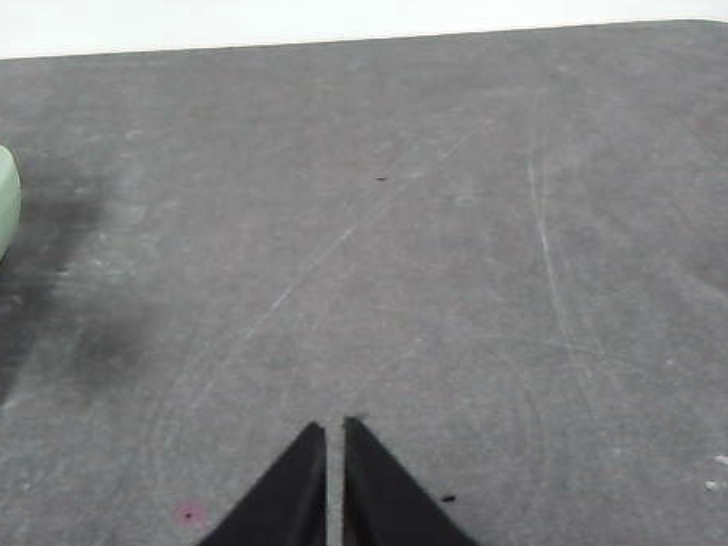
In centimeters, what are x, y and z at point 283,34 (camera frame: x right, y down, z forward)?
(-7.6, -22.7, 68.7)

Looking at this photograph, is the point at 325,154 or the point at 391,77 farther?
the point at 391,77

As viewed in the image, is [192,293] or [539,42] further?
[539,42]

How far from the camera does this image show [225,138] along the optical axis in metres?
0.510

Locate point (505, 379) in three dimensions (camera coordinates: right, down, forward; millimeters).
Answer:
(58, 44, 303)

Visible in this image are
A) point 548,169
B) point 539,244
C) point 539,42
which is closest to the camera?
point 539,244

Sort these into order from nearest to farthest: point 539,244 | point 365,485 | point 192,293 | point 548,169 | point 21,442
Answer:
point 365,485, point 21,442, point 192,293, point 539,244, point 548,169

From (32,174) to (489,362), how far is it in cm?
32.7

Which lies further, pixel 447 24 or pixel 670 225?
pixel 447 24

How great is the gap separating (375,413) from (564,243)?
16.2cm

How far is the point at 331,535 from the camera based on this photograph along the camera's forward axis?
239 mm

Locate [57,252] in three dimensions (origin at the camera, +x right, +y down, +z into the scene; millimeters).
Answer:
(-166, -11, 386)

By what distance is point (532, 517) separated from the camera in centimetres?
24.7

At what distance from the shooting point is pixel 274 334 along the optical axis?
327mm

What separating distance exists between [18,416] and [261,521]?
0.236 m

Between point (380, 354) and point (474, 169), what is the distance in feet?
0.623

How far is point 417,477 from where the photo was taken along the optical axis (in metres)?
0.261

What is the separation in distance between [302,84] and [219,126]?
0.336ft

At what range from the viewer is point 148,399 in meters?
0.293

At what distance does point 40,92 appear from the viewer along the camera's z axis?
590mm

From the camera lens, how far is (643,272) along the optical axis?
1.204 ft

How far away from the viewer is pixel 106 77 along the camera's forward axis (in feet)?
2.029

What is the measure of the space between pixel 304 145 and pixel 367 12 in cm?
24.8
